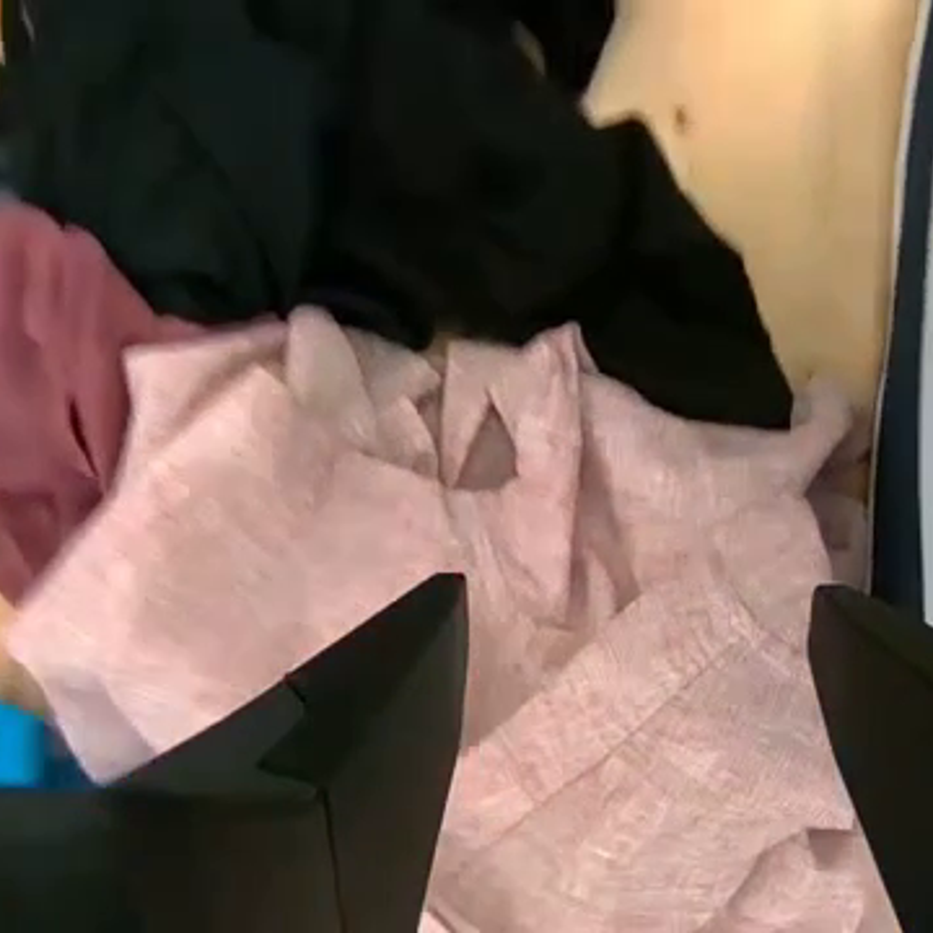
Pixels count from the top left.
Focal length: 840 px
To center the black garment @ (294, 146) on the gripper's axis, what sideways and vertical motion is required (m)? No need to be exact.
left 0.11 meters, up 0.06 meters
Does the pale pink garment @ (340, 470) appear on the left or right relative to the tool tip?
left
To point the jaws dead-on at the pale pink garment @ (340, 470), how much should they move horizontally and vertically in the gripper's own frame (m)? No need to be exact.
left 0.09 meters, down 0.05 meters
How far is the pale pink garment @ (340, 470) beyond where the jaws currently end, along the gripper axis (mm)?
180 millimeters
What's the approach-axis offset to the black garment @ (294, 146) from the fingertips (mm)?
223 millimeters
